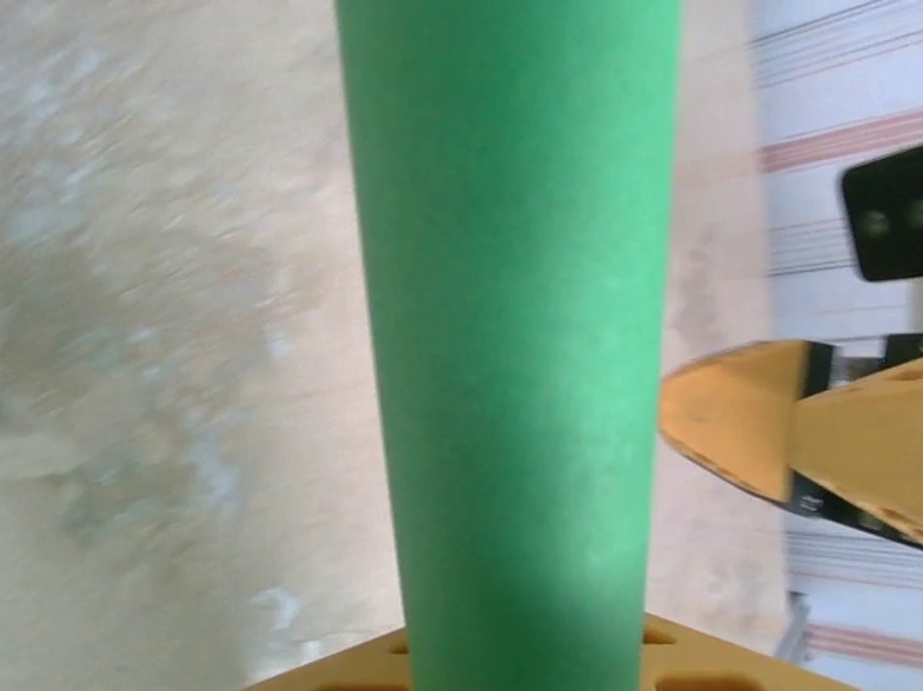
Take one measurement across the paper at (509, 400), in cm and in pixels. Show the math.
Real size ~ 2.0 cm
Opposite edges: (381, 400), (655, 400)
Size in pixels = 655 - 381 = 274 px
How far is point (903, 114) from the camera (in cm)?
58.5
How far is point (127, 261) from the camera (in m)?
0.160
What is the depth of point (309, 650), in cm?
20.1
